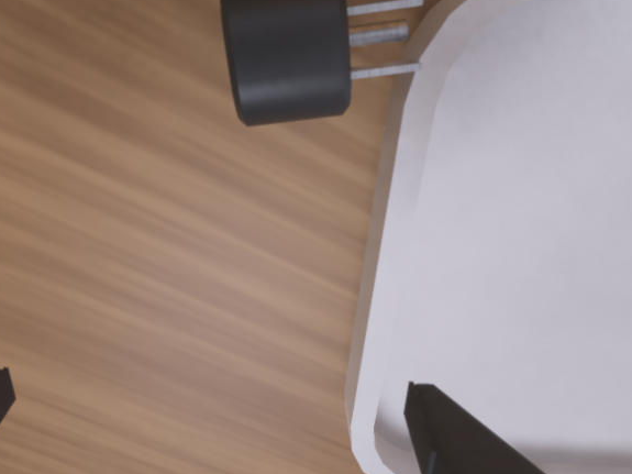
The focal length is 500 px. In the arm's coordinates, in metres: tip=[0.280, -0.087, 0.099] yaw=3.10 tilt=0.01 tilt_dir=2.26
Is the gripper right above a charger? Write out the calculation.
Charger: at (300, 43)
Going straight down, the gripper lands at: (231, 247)
Offset right in the picture ~ 0.016 m
Offset up in the picture ~ 0.062 m
Picture right, in the arm's axes = (cos(yaw), sin(yaw)) = (cos(3.10), sin(3.10)) = (-0.999, 0.042)
Picture up, in the arm's axes = (-sin(yaw), cos(yaw)) = (-0.042, -0.999)
Move = offset right * picture right + offset up * picture up = 0.016 * (-0.999, 0.042) + 0.062 * (-0.042, -0.999) = (-0.019, -0.061) m
Target = tip + move = (0.280, -0.087) + (-0.019, -0.061) = (0.261, -0.148) m
Length of the move = sqrt((-0.019)**2 + (-0.061)**2) = 0.064 m
Lined up (within 0.02 m)? 0.064 >= 0.02, so no
